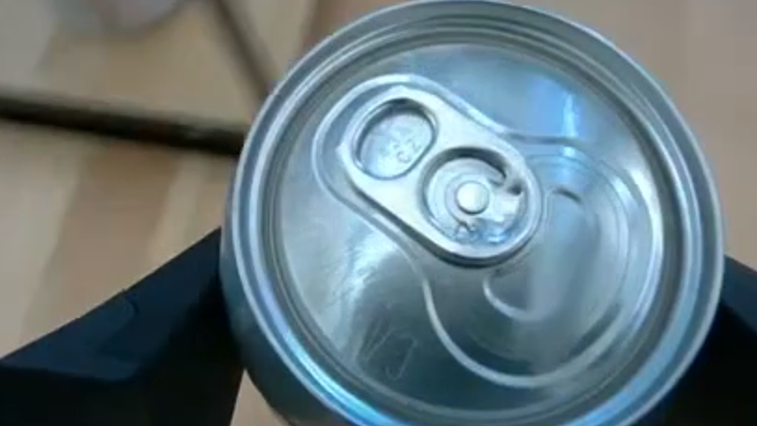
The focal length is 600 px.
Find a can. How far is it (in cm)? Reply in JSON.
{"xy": [473, 250], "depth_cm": 7.1}
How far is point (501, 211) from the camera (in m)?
0.074
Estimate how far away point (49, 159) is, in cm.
29.4
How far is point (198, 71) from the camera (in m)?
0.255
